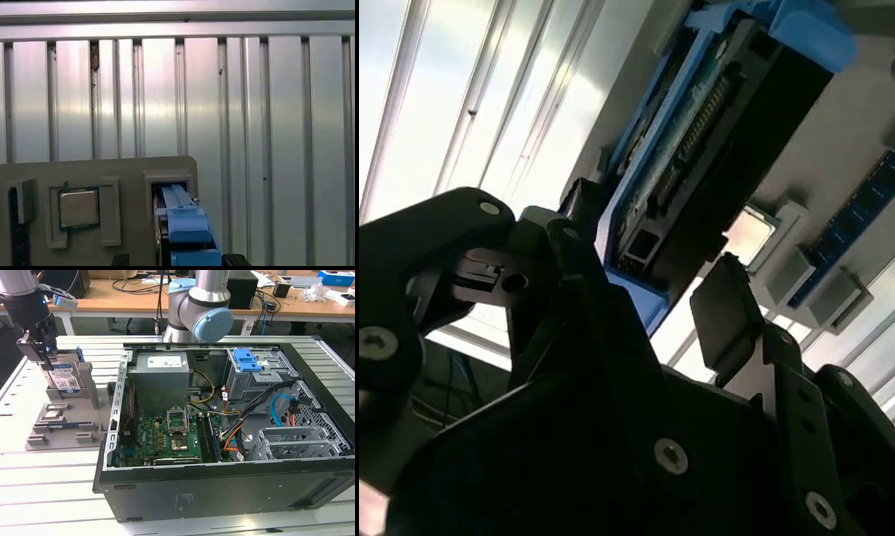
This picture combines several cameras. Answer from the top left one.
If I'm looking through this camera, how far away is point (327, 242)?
289 millimeters
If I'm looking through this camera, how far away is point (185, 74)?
287 millimeters
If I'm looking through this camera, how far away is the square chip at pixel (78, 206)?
253 millimeters
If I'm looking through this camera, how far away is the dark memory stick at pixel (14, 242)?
234 millimeters
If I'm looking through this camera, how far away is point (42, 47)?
275 millimeters
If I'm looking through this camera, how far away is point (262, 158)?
288 millimeters
